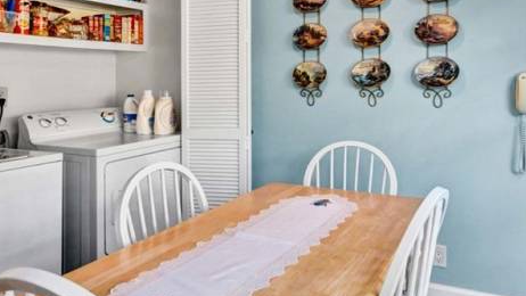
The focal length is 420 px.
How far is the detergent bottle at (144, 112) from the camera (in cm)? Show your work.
Endpoints: (147, 89), (143, 135)
Physical span ~ 30.6 cm
Span in the image = sqrt((147 - 143)**2 + (135 - 89)**2) = 46 px
Distance from the camera = focal length * physical span / span in the image = 420 * 30.6 / 46 = 279.4 cm
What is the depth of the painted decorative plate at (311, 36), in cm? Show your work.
Endpoints: (292, 36), (327, 36)
Physical span ~ 21.6 cm
Span in the image = 327 - 292 = 35 px
Distance from the camera = focal length * physical span / span in the image = 420 * 21.6 / 35 = 259.2 cm
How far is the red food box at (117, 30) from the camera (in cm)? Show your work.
Endpoints: (117, 14), (116, 42)
Physical span ~ 19.3 cm
Span in the image = sqrt((117 - 116)**2 + (42 - 14)**2) = 28 px
Distance from the camera = focal length * physical span / span in the image = 420 * 19.3 / 28 = 289.5 cm
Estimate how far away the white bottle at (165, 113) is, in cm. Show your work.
Endpoints: (165, 91), (165, 135)
Physical span ~ 30.0 cm
Span in the image = 135 - 91 = 44 px
Distance from the camera = focal length * physical span / span in the image = 420 * 30.0 / 44 = 286.4 cm
